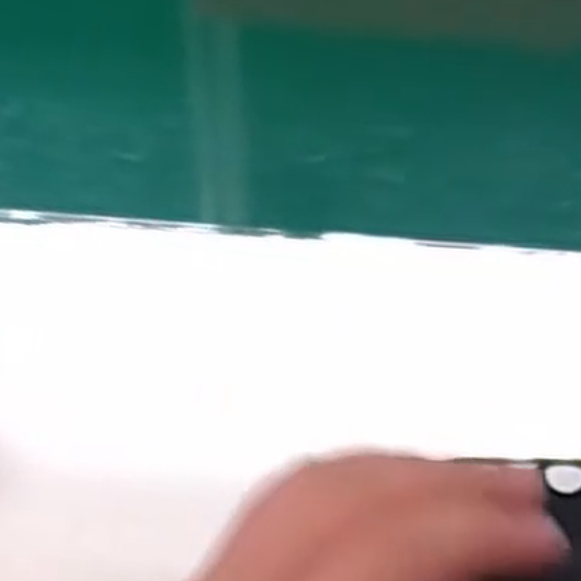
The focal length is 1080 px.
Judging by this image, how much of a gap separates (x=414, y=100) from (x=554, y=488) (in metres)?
0.293

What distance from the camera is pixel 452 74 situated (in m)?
0.568

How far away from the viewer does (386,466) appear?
0.788ft

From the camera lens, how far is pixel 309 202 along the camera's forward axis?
0.494 metres

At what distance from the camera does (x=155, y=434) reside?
403 mm

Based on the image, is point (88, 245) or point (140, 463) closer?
point (140, 463)

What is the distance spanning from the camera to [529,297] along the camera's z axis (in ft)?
1.441

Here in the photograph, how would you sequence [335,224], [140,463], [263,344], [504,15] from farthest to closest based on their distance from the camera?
[504,15] → [335,224] → [263,344] → [140,463]

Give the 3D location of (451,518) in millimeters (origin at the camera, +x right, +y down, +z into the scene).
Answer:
(32, 45, 221)

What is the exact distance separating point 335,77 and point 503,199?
0.444 ft

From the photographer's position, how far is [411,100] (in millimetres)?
540

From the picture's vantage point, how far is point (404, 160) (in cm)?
50.0

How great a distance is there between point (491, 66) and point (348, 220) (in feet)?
0.535

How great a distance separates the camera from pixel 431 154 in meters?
0.499

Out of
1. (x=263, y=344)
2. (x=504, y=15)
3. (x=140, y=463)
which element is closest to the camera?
(x=140, y=463)

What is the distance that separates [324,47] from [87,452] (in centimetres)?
29.3

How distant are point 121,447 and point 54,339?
61 mm

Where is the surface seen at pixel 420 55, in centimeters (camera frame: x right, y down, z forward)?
(7.2, -13.0, 58.7)

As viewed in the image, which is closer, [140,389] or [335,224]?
[140,389]

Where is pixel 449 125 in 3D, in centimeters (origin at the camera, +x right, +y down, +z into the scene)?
(7.7, -7.9, 51.3)

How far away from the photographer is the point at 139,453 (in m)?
0.395

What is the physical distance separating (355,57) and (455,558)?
412mm

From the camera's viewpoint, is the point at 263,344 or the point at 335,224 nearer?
the point at 263,344
